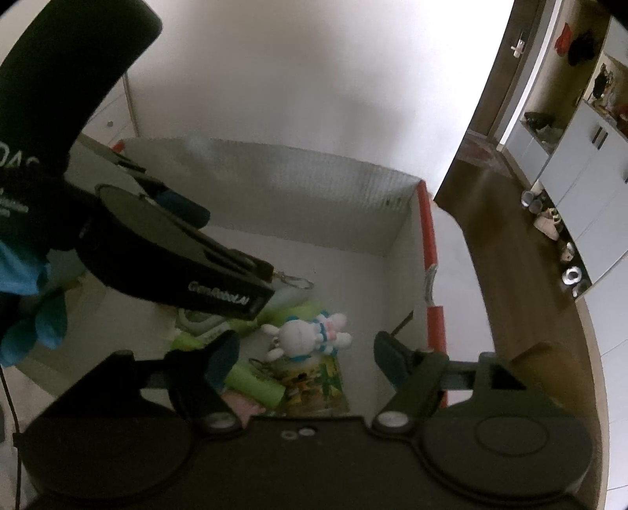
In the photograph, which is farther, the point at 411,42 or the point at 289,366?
the point at 411,42

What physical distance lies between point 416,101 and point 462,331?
2.739 feet

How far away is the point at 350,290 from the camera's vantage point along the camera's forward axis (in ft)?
0.867

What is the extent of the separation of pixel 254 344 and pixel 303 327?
7.0cm

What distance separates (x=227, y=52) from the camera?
716 mm

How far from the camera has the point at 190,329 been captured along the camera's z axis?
211 mm

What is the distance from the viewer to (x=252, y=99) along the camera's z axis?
85.6 cm

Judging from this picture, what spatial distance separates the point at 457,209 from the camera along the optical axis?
1524 millimetres

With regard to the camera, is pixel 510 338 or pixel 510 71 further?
pixel 510 71

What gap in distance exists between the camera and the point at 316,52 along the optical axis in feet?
2.317

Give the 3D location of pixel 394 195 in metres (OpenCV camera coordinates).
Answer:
(0.069, -0.058, 0.222)

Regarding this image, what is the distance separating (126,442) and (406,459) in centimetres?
5.9

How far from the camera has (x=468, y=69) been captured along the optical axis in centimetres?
65.4

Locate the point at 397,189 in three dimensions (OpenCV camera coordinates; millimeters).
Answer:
(71, -61, 217)

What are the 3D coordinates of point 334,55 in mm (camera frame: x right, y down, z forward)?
(80, -639, 708)

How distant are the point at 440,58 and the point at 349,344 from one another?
0.914 m

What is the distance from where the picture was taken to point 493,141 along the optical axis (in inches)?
82.66

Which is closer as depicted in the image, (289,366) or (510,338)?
(289,366)

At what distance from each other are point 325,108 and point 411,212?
2.665 feet

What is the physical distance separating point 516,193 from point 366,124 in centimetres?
161.6

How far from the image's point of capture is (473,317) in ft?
0.859

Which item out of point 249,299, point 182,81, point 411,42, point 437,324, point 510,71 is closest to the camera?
point 249,299

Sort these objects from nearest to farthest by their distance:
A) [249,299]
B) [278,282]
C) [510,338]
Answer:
[249,299] < [278,282] < [510,338]
